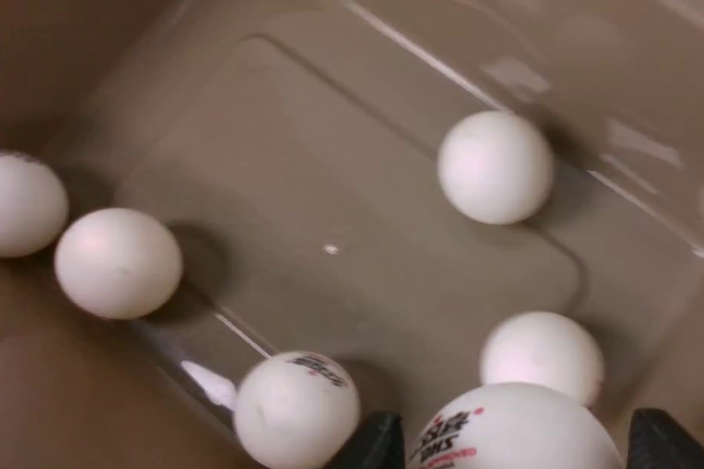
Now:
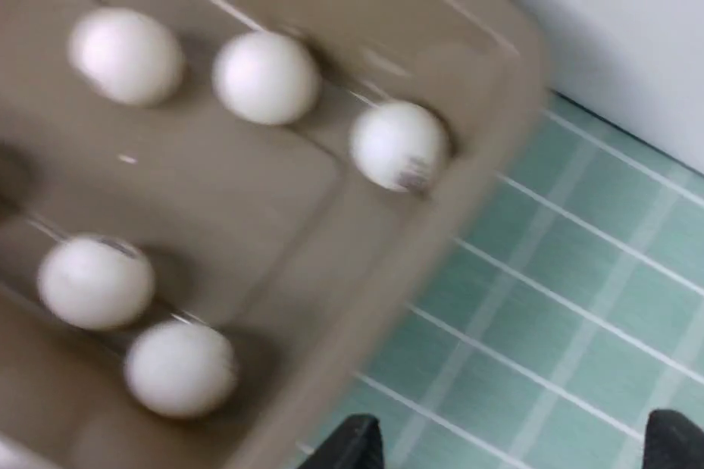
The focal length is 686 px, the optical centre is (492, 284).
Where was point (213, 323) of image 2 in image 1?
hidden
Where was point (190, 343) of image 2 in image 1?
out of view
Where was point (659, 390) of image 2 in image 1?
out of view
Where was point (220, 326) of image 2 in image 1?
hidden
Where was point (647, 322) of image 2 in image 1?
out of view
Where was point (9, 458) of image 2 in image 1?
out of view
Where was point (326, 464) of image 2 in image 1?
on the gripper
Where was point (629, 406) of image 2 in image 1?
out of view
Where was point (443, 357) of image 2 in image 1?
out of view
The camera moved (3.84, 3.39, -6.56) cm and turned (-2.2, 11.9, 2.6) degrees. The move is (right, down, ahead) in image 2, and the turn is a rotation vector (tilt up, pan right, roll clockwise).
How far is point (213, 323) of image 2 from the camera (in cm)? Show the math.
In image 1: hidden, so can't triangulate
Estimated depth ~ 30.9 cm
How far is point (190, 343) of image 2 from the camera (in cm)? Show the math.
In image 1: out of view, so can't triangulate
Estimated depth ~ 27.9 cm
